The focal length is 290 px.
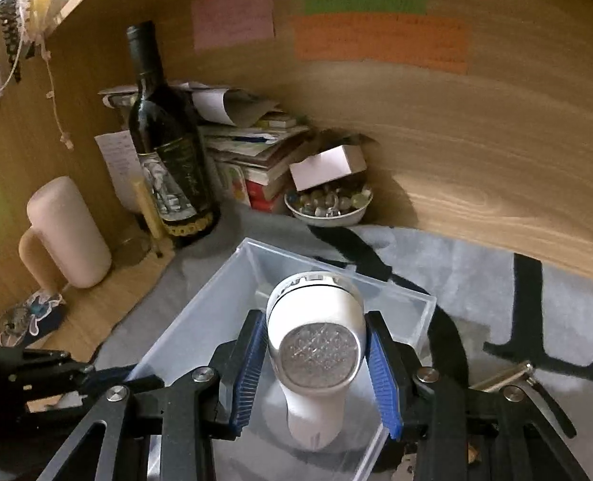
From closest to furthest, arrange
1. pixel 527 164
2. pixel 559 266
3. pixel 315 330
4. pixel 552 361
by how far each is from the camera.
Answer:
pixel 315 330
pixel 552 361
pixel 527 164
pixel 559 266

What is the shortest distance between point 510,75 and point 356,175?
0.230 m

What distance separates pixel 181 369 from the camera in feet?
0.673

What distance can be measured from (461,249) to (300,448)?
10.87 inches

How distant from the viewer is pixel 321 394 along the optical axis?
109 mm

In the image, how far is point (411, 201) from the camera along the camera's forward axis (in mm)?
370

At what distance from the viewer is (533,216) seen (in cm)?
28.2

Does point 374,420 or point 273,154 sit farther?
point 273,154

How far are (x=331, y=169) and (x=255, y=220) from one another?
0.362ft

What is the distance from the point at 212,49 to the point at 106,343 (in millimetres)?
427

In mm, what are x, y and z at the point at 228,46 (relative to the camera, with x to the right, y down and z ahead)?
(-104, -284, 353)

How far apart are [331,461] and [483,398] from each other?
0.163 metres

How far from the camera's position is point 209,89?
0.285 meters

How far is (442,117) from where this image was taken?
0.936 feet

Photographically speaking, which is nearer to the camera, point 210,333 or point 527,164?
point 210,333

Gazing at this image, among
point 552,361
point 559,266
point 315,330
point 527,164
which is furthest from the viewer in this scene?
point 559,266

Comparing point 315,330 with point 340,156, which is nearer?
point 315,330

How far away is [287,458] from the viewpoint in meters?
0.174

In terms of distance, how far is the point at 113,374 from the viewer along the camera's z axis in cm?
15.4

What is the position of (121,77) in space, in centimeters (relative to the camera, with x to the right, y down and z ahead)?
(-27.7, -25.6, 34.7)

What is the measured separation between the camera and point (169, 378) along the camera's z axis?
0.193 metres

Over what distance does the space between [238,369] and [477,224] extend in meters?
0.367

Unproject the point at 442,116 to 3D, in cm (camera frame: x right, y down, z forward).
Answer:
(16.4, -14.4, 28.5)
